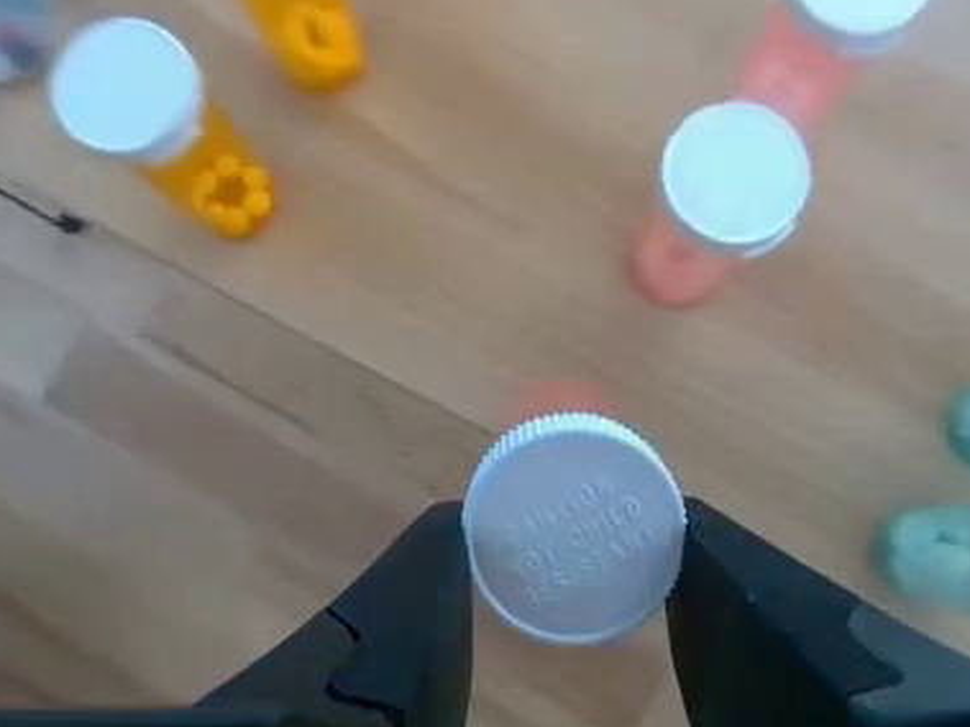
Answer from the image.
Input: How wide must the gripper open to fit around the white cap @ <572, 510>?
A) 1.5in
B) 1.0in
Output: B
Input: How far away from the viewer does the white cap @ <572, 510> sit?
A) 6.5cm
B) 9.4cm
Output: B
